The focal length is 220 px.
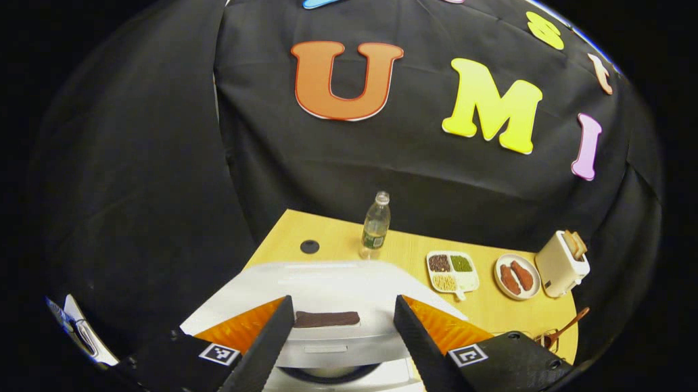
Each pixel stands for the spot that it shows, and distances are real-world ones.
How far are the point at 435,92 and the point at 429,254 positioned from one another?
1.686 ft

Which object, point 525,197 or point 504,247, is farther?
point 504,247

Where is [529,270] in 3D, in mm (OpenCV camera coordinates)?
(570, 251, 463)

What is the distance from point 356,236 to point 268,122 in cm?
46.9

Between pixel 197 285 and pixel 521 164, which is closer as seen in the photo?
pixel 521 164

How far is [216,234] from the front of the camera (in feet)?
2.205

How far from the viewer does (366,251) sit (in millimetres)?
521

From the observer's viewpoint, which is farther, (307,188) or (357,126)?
(307,188)

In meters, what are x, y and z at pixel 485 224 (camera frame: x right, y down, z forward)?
(0.493, 0.110, 0.664)

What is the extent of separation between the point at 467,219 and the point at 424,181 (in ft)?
0.772

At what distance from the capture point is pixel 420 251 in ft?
1.889

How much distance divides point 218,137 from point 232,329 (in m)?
0.681

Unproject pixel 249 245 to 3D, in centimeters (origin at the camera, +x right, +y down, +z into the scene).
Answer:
(-42.6, 23.5, 83.3)

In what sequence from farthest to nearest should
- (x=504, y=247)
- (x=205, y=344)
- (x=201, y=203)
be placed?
(x=504, y=247) > (x=201, y=203) > (x=205, y=344)

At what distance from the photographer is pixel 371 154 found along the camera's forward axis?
0.613m

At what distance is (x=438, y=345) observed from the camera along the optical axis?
0.243 feet

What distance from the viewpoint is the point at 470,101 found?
0.491 metres

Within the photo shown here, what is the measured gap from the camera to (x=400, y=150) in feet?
1.958

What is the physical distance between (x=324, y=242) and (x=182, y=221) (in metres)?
0.474

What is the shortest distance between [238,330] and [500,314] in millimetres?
590

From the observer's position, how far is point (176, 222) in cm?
51.4

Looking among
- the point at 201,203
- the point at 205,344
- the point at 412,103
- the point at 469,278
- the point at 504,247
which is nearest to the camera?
the point at 205,344

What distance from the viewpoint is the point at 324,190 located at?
0.683 m
